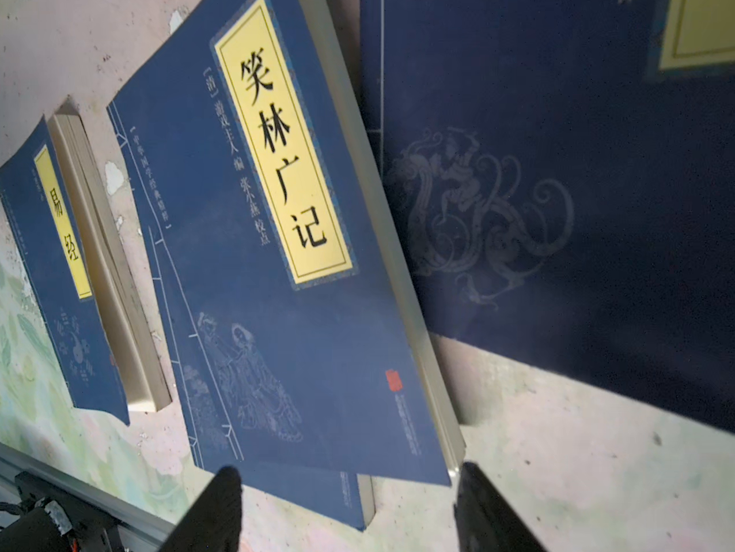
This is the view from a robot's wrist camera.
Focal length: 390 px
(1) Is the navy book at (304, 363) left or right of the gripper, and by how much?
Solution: left: 1.5 cm
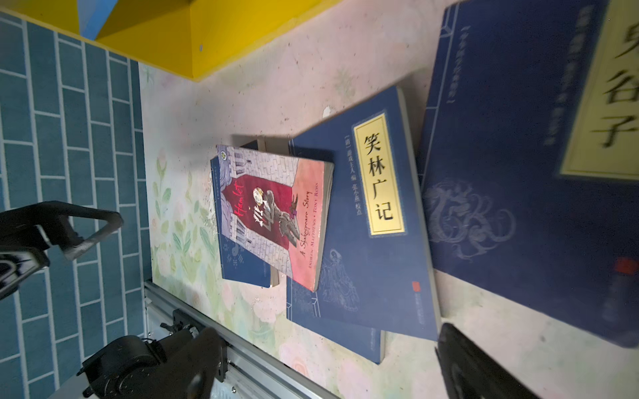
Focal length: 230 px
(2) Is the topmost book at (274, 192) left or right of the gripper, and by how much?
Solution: left: 5.9 cm
